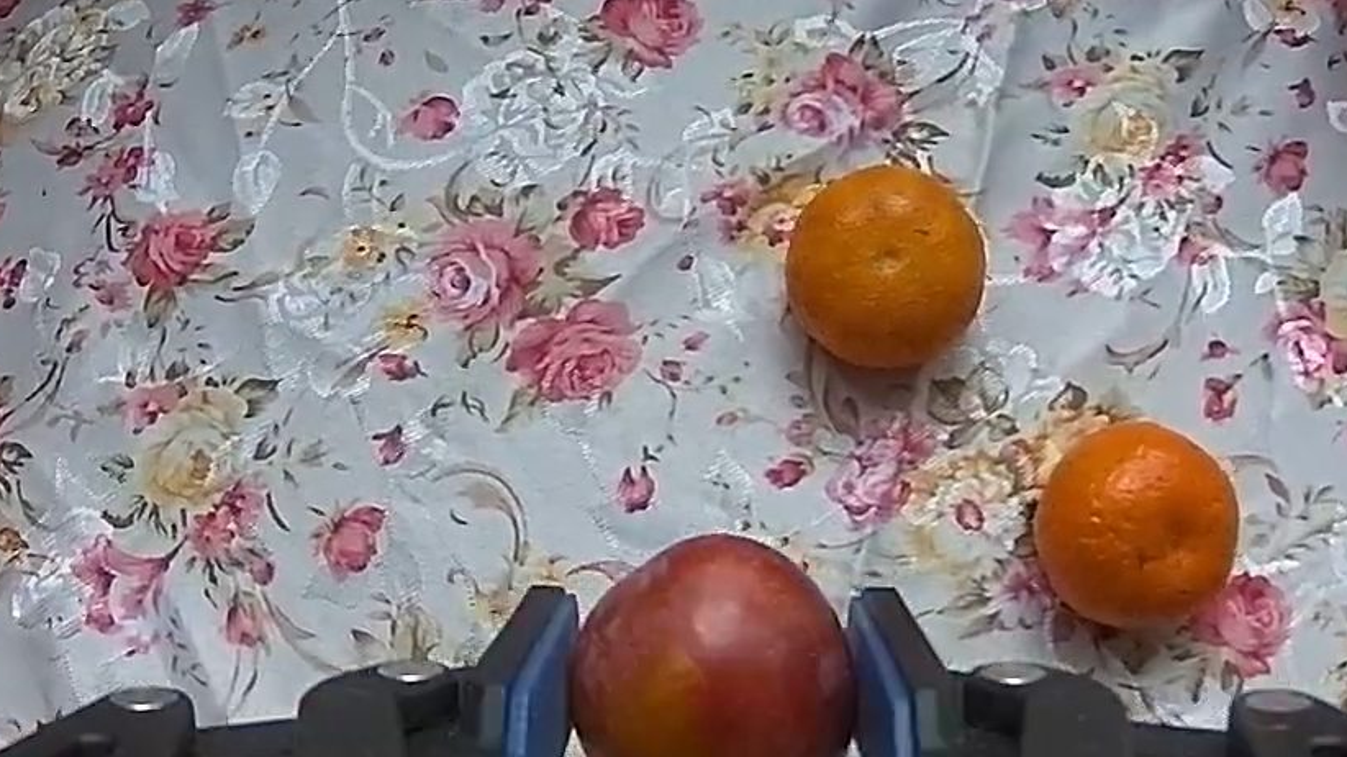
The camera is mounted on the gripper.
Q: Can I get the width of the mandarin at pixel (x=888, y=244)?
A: 42 millimetres
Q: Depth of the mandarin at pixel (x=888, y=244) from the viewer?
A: 249 millimetres
